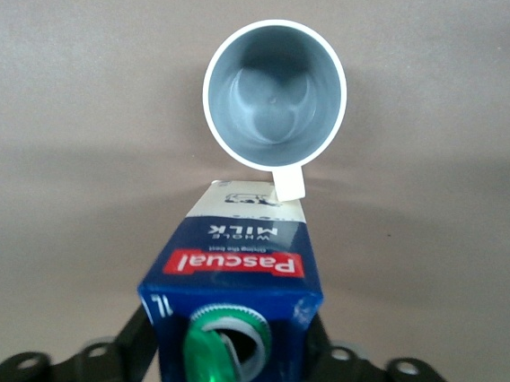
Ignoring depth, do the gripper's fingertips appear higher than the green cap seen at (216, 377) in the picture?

Yes

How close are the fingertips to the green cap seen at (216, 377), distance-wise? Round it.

About 0.05 metres

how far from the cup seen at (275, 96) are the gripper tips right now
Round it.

About 0.19 metres

